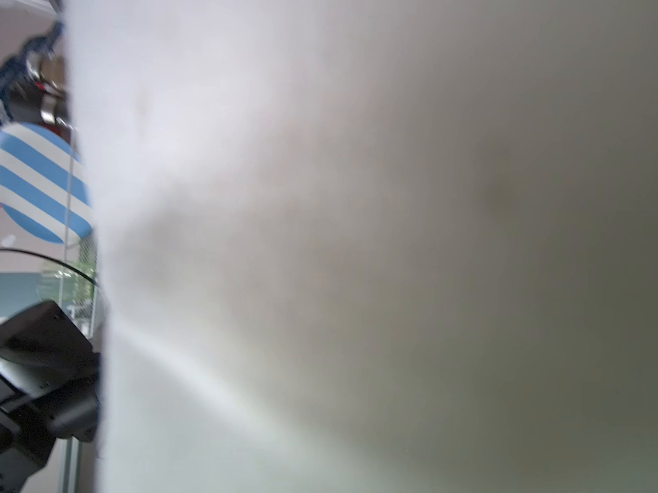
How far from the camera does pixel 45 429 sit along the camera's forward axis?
0.234m

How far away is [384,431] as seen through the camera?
0.240 ft

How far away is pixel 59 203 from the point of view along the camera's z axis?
0.473m

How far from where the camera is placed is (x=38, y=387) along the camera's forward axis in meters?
0.220

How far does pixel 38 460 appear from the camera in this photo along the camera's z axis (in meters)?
0.231

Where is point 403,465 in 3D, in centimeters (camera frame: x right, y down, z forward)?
(1.6, 4.6, 6.4)

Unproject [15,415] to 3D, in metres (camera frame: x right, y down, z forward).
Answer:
(-0.268, 0.135, 0.219)

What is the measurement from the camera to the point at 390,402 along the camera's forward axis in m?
0.174

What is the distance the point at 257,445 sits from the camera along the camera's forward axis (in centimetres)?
7.2

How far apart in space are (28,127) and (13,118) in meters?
0.039

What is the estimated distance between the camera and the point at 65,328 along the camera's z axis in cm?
23.0

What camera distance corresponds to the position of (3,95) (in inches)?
17.36

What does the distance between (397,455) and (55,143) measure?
66.1 cm

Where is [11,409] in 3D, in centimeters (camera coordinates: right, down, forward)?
(-26.6, 12.7, 21.5)

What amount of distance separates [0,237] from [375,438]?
0.794 meters

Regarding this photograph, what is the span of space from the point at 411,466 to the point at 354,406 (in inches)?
1.68
